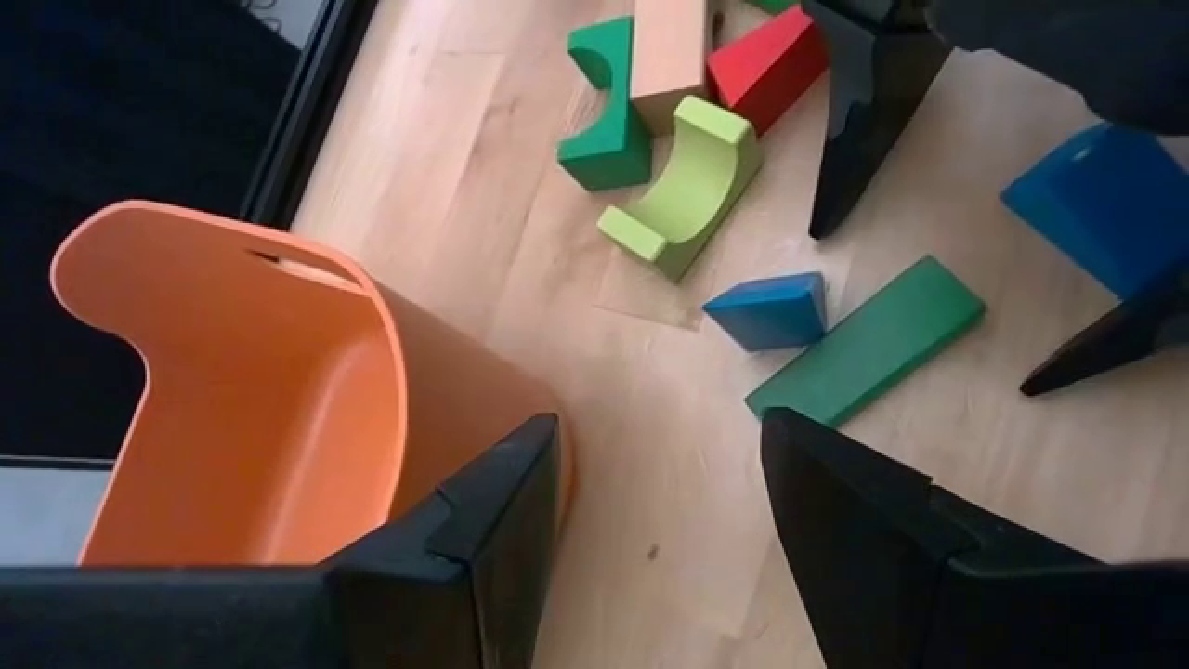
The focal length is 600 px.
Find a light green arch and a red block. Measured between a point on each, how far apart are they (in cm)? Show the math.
Light green arch: pixel (688, 184), depth ≈ 23.5 cm
Red block: pixel (762, 65), depth ≈ 21.2 cm
Difference across the image ≈ 4.3 cm
Depth difference = 23.5 − 21.2 = 2.3 cm
Total distance = √(difference across the image² + depth difference²) = √(4.3² + 2.3²) = 4.9 cm
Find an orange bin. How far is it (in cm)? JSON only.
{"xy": [261, 409], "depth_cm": 28.2}
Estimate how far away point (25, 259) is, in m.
1.004
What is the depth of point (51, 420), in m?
1.114
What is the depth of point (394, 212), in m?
0.313
